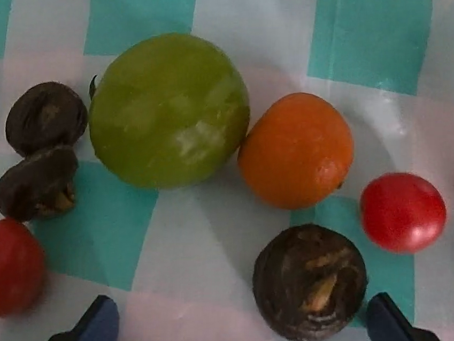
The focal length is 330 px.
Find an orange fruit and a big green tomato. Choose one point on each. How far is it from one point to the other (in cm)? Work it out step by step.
Orange fruit: at (294, 158), depth ≈ 10.7 cm
Big green tomato: at (170, 105), depth ≈ 9.9 cm
Difference across the image ≈ 4.3 cm
Depth difference = 10.7 - 9.9 = 0.8 cm
Total distance = √(difference across the image² + depth difference²) = √(4.3² + 0.8²) = 4.4 cm
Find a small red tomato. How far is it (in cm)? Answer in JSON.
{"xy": [6, 269], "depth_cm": 9.6}
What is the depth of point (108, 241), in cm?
12.6
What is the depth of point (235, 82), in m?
0.108
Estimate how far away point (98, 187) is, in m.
0.137
